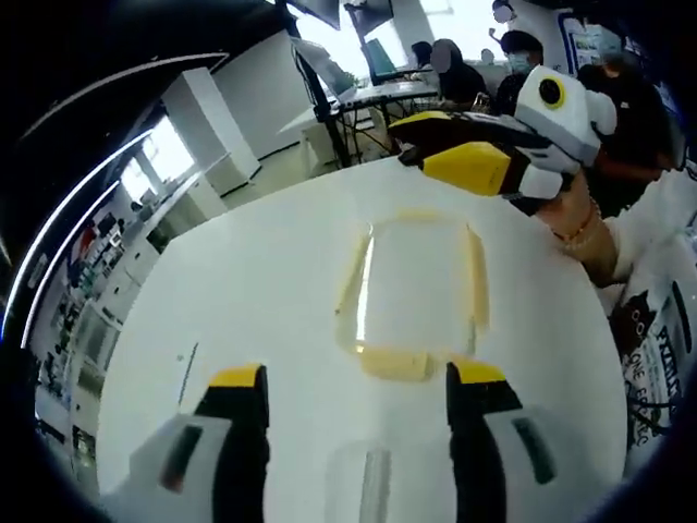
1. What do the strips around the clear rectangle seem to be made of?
They seem to be made of adhesive tape.
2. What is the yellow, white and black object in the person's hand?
A hand-held gripper
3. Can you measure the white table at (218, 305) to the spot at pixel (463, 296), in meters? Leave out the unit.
0.382
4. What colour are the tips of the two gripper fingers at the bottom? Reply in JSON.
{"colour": "yellow"}
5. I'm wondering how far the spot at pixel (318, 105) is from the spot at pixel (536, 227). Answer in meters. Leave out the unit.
0.625
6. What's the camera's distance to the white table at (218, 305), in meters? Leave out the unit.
0.351
